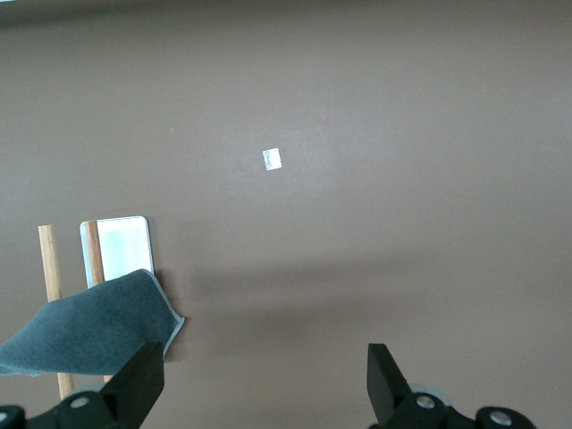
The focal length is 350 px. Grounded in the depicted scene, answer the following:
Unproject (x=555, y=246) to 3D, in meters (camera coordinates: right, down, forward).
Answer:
(0.406, 0.042, 0.522)

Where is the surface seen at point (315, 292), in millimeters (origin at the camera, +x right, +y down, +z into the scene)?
(42, 115, 538)

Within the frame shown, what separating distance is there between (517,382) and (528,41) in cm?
51.8

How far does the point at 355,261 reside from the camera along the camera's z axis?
0.533m

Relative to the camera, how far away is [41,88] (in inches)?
20.96

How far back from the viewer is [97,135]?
1.752 feet

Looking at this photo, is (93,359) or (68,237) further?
(68,237)

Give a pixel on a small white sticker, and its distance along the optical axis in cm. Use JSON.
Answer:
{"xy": [273, 159], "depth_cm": 52.8}

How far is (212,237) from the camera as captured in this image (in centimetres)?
53.8

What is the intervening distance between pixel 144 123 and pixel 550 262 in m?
0.657

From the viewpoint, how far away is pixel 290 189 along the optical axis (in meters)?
0.529

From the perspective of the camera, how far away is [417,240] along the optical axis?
0.528 metres

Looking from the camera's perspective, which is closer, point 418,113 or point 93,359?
point 93,359

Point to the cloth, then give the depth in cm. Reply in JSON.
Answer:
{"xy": [89, 332], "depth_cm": 42.1}

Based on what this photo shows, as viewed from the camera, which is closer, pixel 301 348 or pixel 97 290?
pixel 97 290

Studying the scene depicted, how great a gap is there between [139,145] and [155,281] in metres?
0.210

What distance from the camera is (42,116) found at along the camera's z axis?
53.5 centimetres

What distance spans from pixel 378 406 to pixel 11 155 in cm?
64.7

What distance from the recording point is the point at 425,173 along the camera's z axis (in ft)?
1.712
